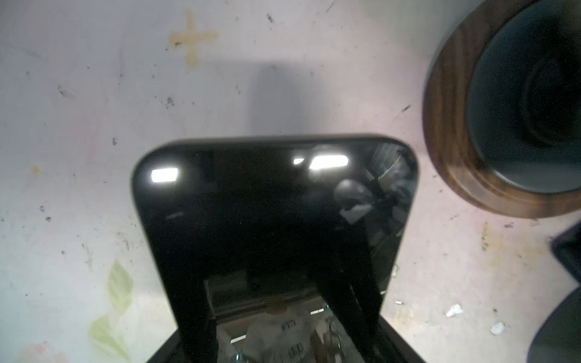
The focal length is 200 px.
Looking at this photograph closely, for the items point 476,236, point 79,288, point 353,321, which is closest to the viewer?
point 353,321

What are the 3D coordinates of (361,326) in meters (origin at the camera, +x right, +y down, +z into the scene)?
(0.028, 0.043, 0.074)

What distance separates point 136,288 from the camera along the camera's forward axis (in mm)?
121

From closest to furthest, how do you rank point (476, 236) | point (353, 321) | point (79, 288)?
point (353, 321) < point (476, 236) < point (79, 288)

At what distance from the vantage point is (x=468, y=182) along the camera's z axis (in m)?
0.091

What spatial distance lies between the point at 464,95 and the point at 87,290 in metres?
0.219

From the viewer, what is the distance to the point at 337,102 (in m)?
0.098

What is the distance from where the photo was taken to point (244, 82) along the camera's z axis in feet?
0.331

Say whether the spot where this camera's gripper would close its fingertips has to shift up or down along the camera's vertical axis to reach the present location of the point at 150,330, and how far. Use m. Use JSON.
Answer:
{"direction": "down", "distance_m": 0.024}

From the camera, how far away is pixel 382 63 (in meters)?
0.094

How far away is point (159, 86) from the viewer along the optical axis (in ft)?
0.344

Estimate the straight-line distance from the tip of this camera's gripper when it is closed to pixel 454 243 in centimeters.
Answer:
9.2

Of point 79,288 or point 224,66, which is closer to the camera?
point 224,66

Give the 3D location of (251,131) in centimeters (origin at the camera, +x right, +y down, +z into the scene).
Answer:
(-1.6, -3.2, 10.4)

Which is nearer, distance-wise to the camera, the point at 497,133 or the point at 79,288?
the point at 497,133

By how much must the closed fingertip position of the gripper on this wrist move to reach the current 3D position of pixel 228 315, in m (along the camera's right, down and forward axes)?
(-0.016, -0.017, -0.031)

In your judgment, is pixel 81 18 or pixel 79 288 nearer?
pixel 81 18

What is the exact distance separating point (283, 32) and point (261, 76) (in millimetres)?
21

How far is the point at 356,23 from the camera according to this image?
93 millimetres

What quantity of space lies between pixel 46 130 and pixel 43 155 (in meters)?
0.014

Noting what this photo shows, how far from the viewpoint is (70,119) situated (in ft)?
0.365

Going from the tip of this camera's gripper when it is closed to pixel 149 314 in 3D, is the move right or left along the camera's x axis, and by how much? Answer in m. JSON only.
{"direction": "left", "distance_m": 0.079}

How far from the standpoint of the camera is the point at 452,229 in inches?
3.96

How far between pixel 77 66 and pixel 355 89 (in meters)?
0.144

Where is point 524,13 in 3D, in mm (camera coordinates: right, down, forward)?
(92, -66, 78)

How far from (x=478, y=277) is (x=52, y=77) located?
0.798 ft
